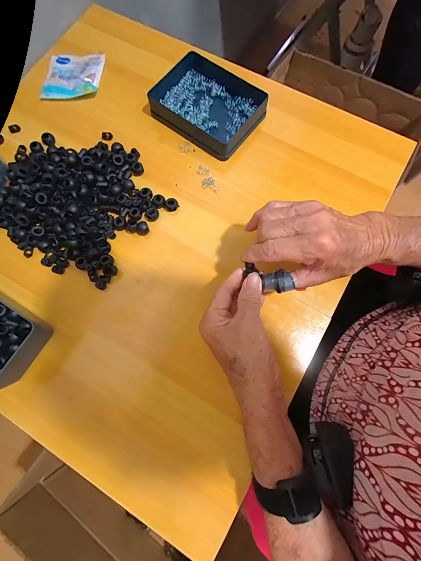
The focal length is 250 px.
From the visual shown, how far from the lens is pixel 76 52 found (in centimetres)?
43.4

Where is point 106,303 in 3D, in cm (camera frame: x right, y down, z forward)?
(-13.5, 2.9, 32.7)

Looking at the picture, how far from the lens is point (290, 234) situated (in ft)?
0.766

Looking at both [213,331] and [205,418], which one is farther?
[205,418]

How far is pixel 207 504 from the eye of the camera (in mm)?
266

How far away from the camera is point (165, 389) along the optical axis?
0.300m

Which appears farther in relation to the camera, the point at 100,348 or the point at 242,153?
the point at 242,153

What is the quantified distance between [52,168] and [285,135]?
13.31 inches

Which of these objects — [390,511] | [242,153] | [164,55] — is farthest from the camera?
[164,55]

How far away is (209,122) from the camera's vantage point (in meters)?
0.376

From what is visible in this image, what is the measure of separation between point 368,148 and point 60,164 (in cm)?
44.6

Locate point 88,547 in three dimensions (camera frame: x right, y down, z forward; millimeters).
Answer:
(-259, 565, 534)

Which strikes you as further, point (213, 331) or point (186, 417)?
point (186, 417)

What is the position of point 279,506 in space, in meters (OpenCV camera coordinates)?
(0.058, 0.190, 0.212)

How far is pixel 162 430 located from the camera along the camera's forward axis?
0.940 ft

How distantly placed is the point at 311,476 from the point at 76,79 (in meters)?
0.618

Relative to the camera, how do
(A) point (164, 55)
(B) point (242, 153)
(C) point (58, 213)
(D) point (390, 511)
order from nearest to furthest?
(D) point (390, 511)
(C) point (58, 213)
(B) point (242, 153)
(A) point (164, 55)

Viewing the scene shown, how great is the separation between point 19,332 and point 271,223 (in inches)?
12.12

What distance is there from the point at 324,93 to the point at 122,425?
100.3 centimetres

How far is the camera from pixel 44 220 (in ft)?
1.103

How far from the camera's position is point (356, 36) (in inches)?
31.57

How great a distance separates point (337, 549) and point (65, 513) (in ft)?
2.039

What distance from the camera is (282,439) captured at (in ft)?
0.726
